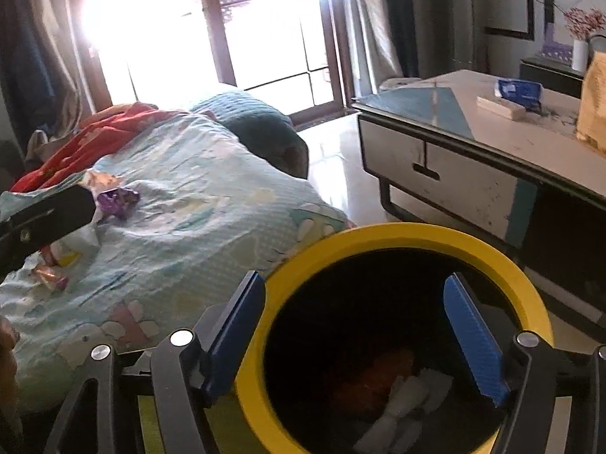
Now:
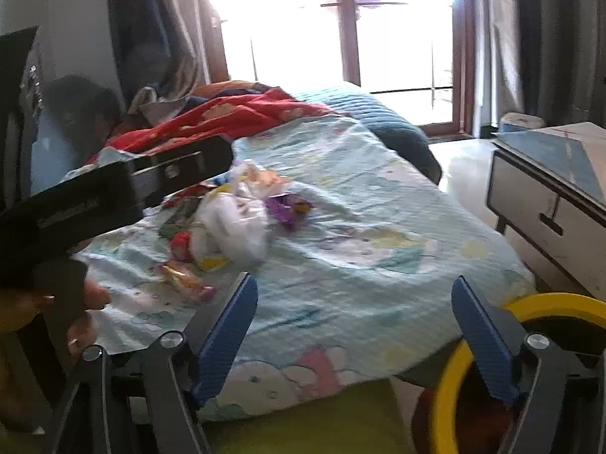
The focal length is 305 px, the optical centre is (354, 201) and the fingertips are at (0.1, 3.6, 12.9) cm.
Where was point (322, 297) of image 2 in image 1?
[129, 262]
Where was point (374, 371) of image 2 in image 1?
[171, 320]
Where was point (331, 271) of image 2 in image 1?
[135, 241]
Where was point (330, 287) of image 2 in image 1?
[134, 253]
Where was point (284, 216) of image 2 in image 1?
[114, 207]
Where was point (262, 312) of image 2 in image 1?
[91, 285]
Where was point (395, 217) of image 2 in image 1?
[201, 187]
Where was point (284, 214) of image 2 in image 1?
[113, 206]
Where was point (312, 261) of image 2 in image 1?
[125, 237]
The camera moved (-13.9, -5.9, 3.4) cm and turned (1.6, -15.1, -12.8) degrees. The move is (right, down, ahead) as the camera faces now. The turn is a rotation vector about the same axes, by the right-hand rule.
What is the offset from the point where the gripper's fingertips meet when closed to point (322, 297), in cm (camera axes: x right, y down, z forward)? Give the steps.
In image 1: (129, 262)
Lens distortion: too large to triangulate
Depth ≈ 25.6 cm
Right of the camera ≈ -2.8 cm
Down from the camera ≈ 8.4 cm
From the fingertips = (right, down, depth) − fingertips = (-2.8, 8.4, 25.6) − (0.1, 3.6, 12.9) = (-2.9, 4.8, 12.7) cm
If I closed now, would that point be between the fingertips? no
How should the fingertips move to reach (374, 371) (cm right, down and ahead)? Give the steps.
In image 1: (171, 320)
Lens distortion: too large to triangulate
Depth ≈ 22.2 cm
Right of the camera ≈ 1.6 cm
Down from the camera ≈ 14.0 cm
From the fingertips = (right, down, depth) − fingertips = (1.6, 14.0, 22.2) − (0.1, 3.6, 12.9) = (1.5, 10.4, 9.3) cm
If I closed now, would that point be between the fingertips? no
